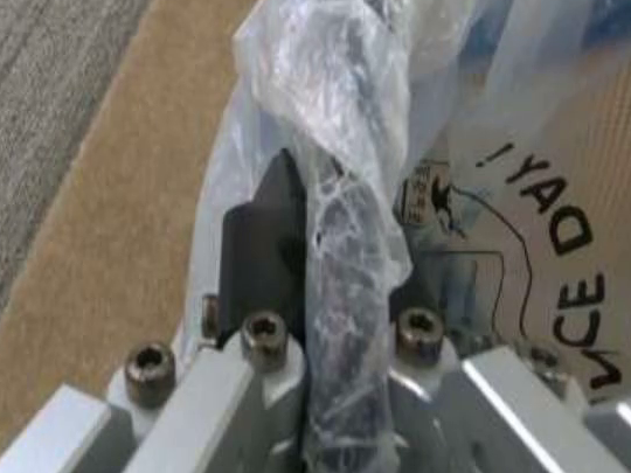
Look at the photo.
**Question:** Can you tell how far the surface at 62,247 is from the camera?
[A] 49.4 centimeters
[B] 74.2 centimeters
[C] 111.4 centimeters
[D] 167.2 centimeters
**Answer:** A

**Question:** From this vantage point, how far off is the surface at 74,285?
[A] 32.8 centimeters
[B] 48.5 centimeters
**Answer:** B

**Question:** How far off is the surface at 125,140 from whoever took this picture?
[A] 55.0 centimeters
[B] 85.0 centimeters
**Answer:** A

